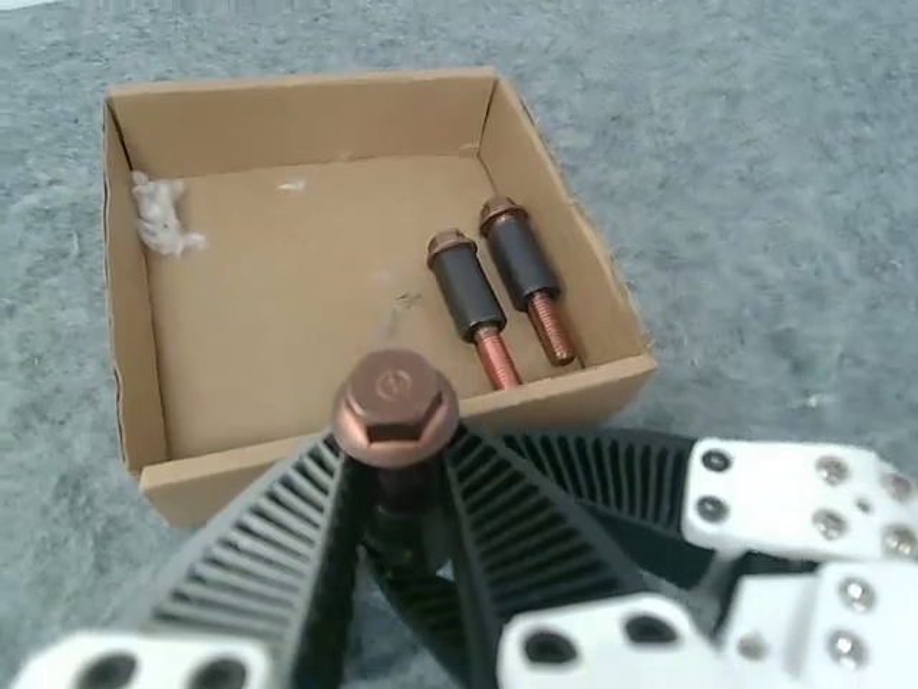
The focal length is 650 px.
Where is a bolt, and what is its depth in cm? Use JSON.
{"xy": [395, 409], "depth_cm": 10.0}
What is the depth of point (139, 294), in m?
0.219
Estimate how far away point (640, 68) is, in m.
0.359
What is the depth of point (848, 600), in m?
0.104
